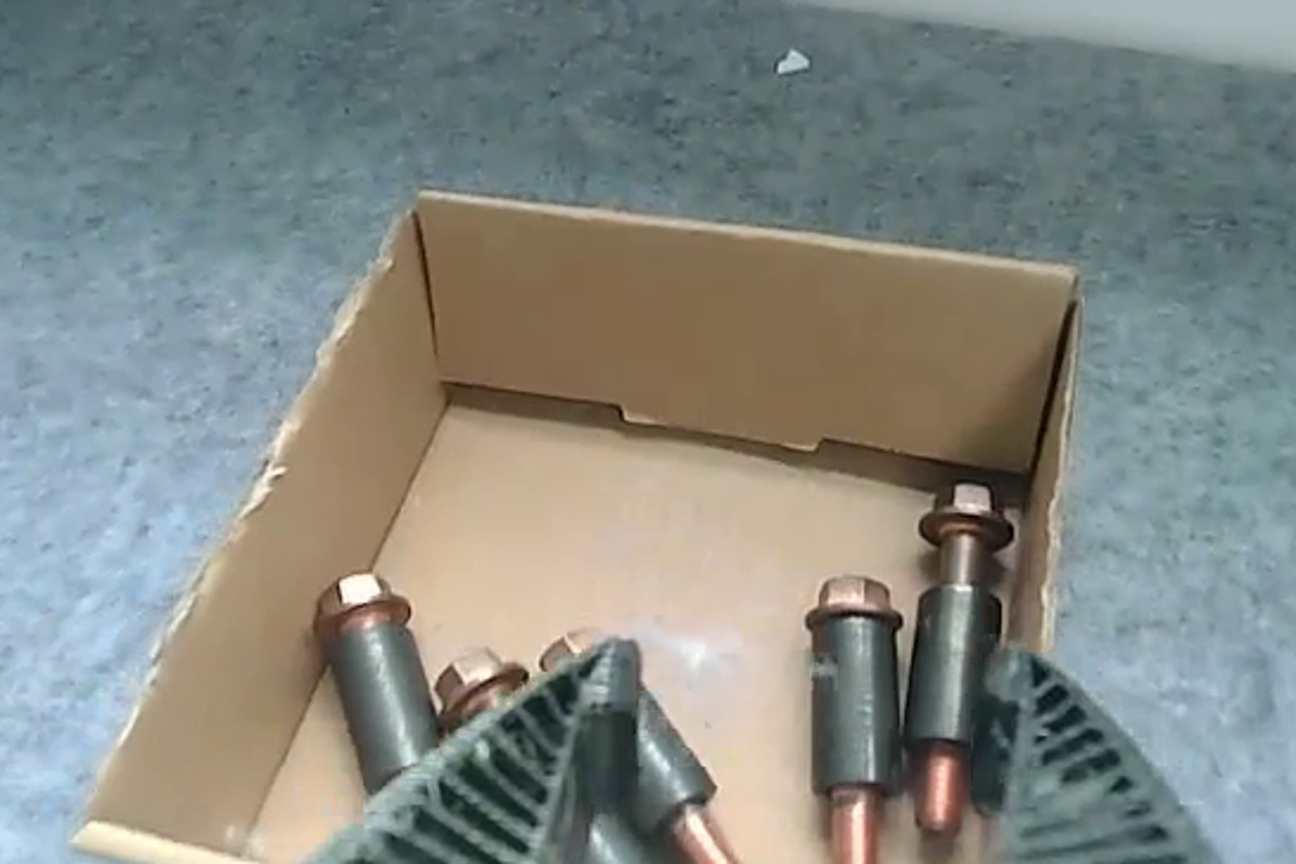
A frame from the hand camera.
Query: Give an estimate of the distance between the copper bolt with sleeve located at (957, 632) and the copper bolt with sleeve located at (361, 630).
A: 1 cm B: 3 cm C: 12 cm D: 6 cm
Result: C: 12 cm
